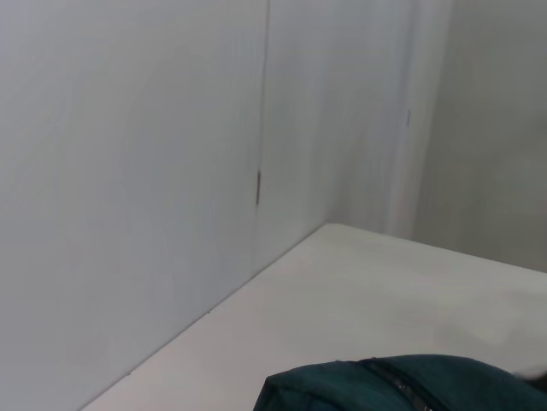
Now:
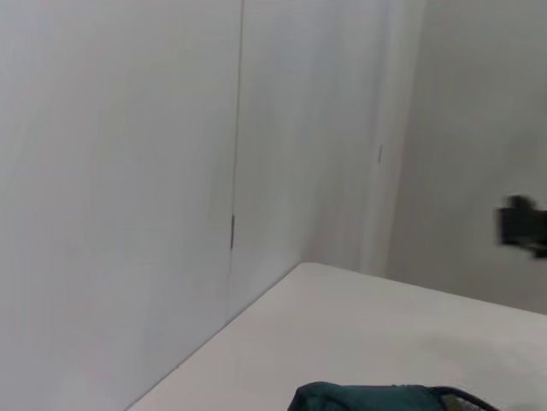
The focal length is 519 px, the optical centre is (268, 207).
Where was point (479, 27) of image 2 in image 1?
out of view
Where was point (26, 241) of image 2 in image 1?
[65, 183]
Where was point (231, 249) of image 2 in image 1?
[256, 205]
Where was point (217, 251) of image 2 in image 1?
[243, 206]
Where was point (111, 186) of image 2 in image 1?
[143, 135]
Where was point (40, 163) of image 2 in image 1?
[77, 110]
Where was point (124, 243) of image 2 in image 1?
[155, 192]
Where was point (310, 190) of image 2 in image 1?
[336, 151]
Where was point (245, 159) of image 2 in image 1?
[272, 116]
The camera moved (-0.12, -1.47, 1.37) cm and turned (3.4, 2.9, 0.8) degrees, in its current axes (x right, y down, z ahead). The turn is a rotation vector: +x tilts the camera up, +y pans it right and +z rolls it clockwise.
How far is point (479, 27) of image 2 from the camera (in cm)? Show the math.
Match in image 1: out of view, so can't triangulate
Depth by eye ≈ 130.4 cm
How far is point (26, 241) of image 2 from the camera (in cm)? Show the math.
Match in image 1: (65, 183)
Lens distortion: small
Without the rotation = (65, 183) rotated by (-3.4, -2.9, -0.8) degrees = (34, 217)
Shift in y = 217 − 241 = -24 px
Pixels from centre = 217 − 207 = 10 px
Depth = (focal length × move down − pixels from centre × move ahead) / shift = (519 × (-1.47) − 10 × 1.37) / (-24) = (-762.93 − 13.7) / (-24) = -776.63 / (-24) = 32.4 cm
